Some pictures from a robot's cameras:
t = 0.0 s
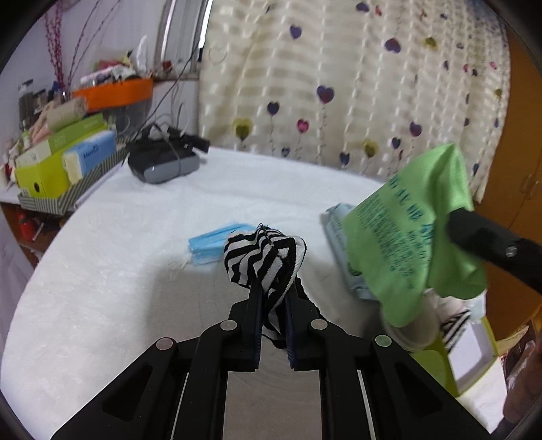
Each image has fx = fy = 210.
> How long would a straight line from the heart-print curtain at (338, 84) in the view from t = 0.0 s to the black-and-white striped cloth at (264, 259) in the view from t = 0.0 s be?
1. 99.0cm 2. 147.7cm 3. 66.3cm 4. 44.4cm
3.
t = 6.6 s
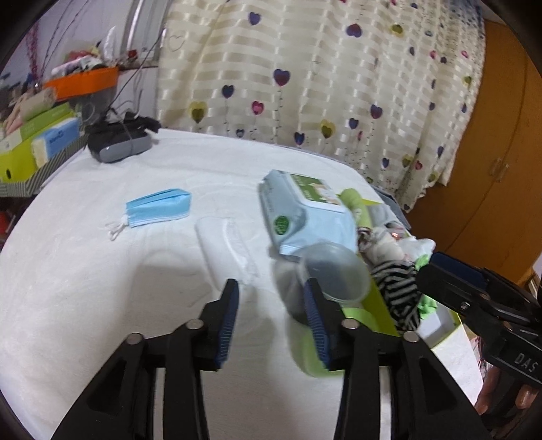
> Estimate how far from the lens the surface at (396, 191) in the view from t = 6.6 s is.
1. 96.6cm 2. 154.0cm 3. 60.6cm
1.
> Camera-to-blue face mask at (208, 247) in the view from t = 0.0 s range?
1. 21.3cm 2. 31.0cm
1.
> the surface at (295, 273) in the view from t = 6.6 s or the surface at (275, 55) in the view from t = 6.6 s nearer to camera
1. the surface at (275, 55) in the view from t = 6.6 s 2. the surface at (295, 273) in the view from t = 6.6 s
2.
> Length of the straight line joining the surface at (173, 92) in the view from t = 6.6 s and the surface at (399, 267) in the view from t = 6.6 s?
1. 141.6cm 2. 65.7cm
2.
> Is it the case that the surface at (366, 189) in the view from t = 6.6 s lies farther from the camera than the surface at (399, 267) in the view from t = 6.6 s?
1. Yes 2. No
1.
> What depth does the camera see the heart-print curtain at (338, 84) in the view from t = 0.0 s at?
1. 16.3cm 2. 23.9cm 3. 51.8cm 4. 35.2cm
3.
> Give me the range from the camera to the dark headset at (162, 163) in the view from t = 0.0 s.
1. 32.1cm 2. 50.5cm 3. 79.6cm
1.
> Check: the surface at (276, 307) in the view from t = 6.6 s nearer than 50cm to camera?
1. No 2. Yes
2.
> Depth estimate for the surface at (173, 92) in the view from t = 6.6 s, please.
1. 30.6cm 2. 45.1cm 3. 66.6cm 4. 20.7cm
2.
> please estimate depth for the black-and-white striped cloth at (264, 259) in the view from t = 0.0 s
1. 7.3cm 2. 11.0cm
2.
